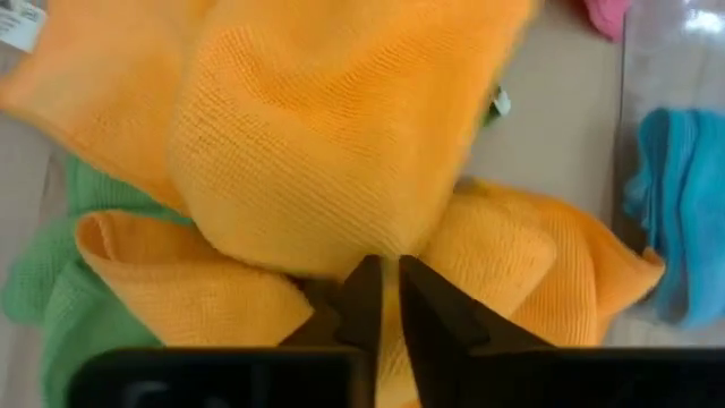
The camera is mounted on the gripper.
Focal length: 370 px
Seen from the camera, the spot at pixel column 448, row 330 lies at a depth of 67 millimetres.
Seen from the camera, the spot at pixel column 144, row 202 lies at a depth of 163 millimetres.
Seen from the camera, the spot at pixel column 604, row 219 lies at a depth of 225 millimetres.
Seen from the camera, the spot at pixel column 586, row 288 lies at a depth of 175 millimetres.
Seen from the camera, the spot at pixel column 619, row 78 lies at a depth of 224 millimetres.
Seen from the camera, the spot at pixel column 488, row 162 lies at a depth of 212 millimetres.
